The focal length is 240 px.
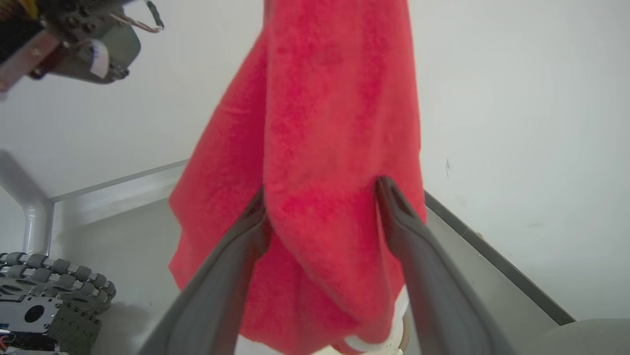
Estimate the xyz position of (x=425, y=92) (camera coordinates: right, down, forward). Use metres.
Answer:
(0.352, -0.262, 0.757)

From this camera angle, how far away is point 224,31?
57.1 cm

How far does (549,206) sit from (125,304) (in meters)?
0.997

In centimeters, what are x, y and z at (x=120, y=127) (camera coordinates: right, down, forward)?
(-46.3, -11.7, 57.6)

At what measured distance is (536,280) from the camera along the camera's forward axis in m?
0.651

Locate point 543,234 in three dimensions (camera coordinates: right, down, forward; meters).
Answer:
(0.594, 0.151, 0.608)

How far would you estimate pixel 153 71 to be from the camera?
541 millimetres

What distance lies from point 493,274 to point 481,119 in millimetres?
456

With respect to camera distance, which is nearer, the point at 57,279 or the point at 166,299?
the point at 57,279

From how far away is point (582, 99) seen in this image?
1.556 feet

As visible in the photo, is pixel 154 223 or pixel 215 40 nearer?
pixel 215 40

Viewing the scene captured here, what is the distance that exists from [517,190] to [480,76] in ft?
1.026

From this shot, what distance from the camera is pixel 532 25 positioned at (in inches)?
19.84

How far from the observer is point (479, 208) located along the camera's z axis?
0.726 m

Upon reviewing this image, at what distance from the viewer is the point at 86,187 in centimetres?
61.5

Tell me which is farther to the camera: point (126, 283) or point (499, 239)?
point (499, 239)

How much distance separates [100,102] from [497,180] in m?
1.001

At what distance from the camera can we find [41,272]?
13.34 inches

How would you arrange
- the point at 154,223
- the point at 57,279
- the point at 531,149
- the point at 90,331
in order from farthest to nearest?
1. the point at 154,223
2. the point at 531,149
3. the point at 90,331
4. the point at 57,279

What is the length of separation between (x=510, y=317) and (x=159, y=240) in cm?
94.4

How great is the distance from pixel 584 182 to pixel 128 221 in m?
1.114

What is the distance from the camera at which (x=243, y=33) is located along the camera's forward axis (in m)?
0.600

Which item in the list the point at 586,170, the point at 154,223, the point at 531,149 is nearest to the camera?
the point at 586,170
